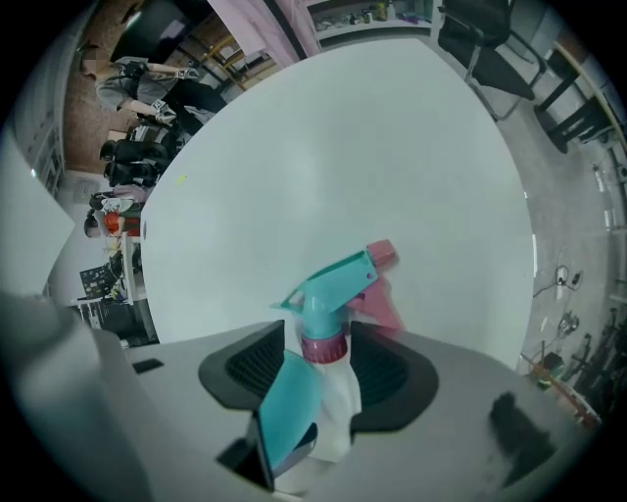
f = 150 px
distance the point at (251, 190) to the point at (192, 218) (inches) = 4.3
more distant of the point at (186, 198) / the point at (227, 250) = point at (186, 198)
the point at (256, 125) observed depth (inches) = 4.9
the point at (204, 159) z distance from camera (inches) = 6.0
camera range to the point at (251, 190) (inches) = 5.0
